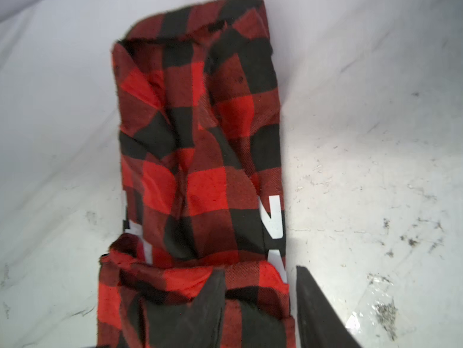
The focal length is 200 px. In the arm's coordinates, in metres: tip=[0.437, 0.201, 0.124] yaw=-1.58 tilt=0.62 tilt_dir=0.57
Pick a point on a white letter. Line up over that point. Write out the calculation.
White letter: at (272, 220)
Spot straight below the gripper: (293, 226)
Error right in the image ~ -0.017 m
Error up in the image ~ 0.008 m
Image right, in the arm's axes = (cos(yaw), sin(yaw)) = (cos(-1.58), sin(-1.58)) = (-0.009, -1.000)
Image up, in the arm's axes = (-sin(yaw), cos(yaw)) = (1.000, -0.009)
Move = error right * image right + error up * image up = -0.017 * (-0.009, -1.000) + 0.008 * (1.000, -0.009) = (0.008, 0.017) m
New position = tip + move = (0.437, 0.201) + (0.008, 0.017) = (0.445, 0.218) m
Distance to move = sqrt(0.008**2 + 0.017**2) = 0.019 m
Already lined up (within 0.02 m)? 0.019 < 0.02, so yes
